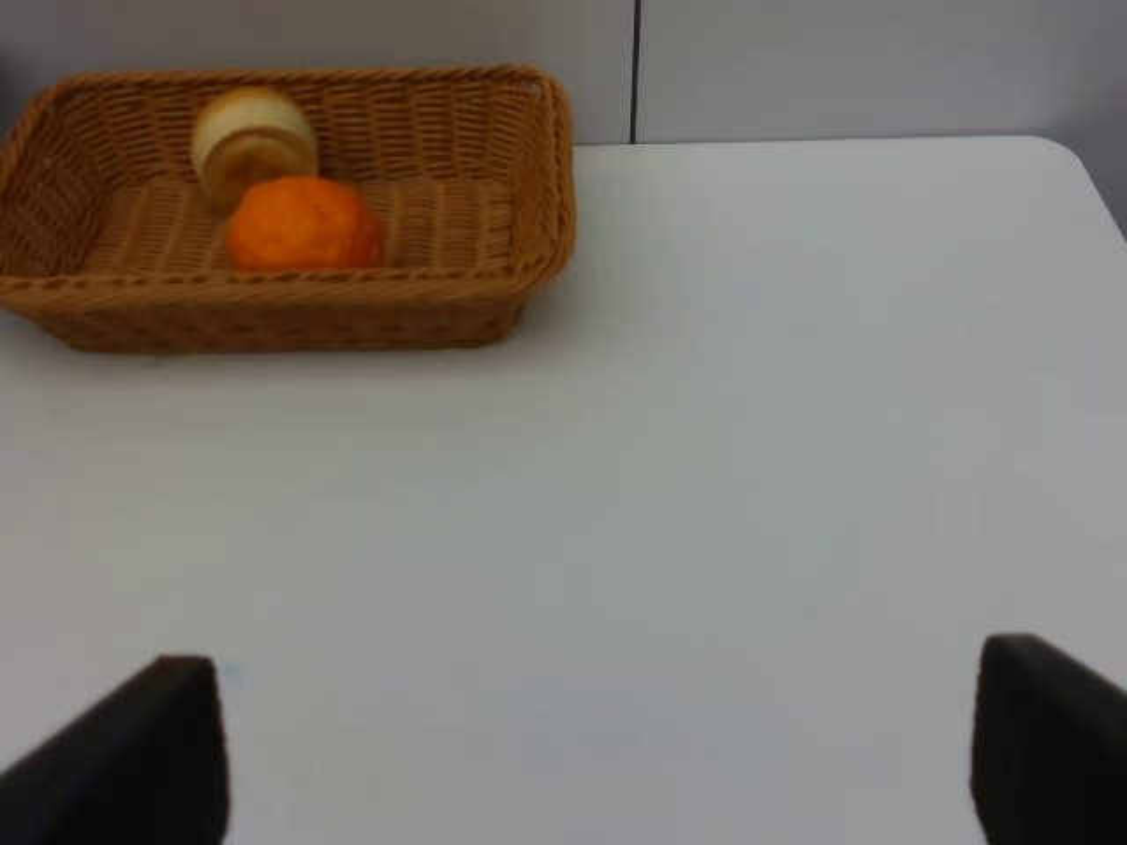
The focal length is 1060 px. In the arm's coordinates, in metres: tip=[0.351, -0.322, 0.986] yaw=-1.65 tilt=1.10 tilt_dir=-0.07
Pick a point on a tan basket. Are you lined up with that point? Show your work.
Tan basket: at (265, 308)
Where the gripper would land, going straight down: below the picture
Offset right in the picture: about -0.147 m
Offset up in the picture: about 0.312 m
Picture right, in the arm's axes = (cos(yaw), sin(yaw)) = (cos(-1.65), sin(-1.65)) = (-0.079, -0.997)
Picture up, in the arm's axes = (-sin(yaw), cos(yaw)) = (0.997, -0.079)
Move = offset right * picture right + offset up * picture up = -0.147 * (-0.079, -0.997) + 0.312 * (0.997, -0.079) = (0.323, 0.122) m
Goal = tip + move = (0.351, -0.322) + (0.323, 0.122) = (0.674, -0.200) m
Distance to move = sqrt(0.323^2 + 0.122^2) = 0.345 m
Lined up (within 0.02 m)? 0.345 >= 0.02, so no
